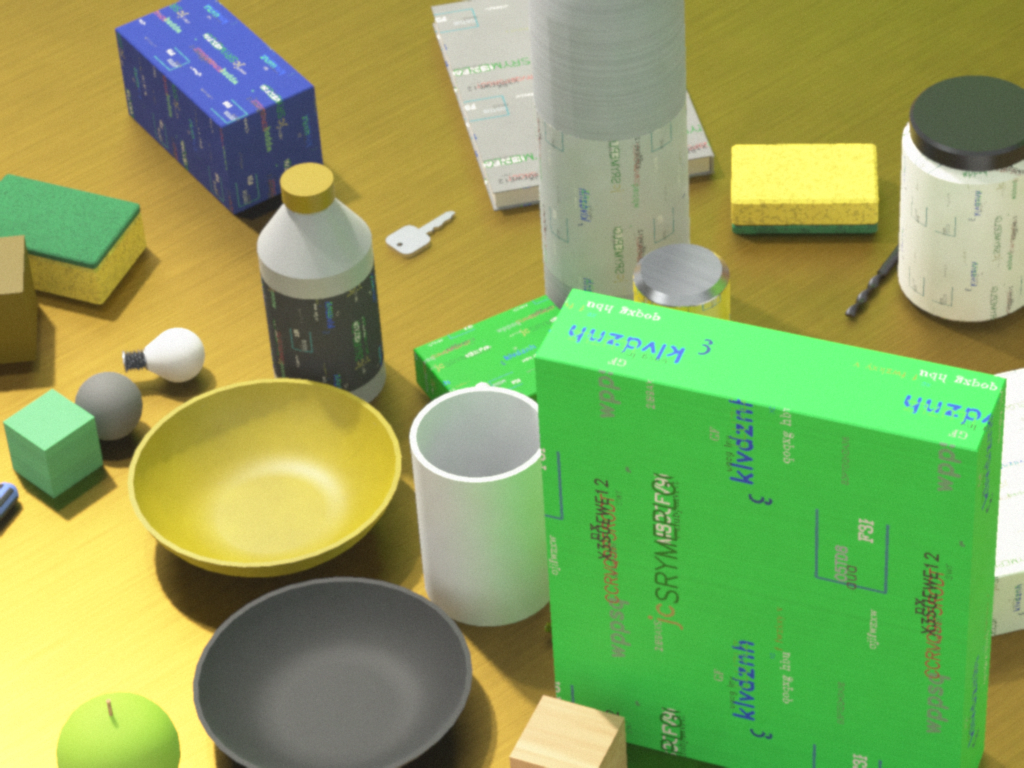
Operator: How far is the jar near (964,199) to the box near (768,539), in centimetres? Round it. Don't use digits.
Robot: Thirty-eight centimetres
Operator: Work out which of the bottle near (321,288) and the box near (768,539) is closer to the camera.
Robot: The box
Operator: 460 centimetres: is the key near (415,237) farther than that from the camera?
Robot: No
